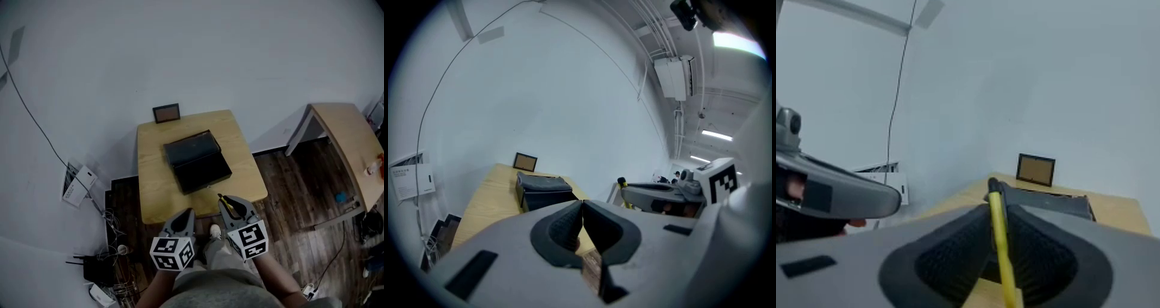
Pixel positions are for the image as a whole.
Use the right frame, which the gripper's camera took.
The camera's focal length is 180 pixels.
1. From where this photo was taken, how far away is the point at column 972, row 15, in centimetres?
73.3 cm
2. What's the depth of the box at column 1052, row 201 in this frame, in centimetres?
40.9 cm
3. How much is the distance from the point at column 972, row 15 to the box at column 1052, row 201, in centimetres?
89.6 cm
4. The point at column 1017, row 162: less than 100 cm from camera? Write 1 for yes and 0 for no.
1
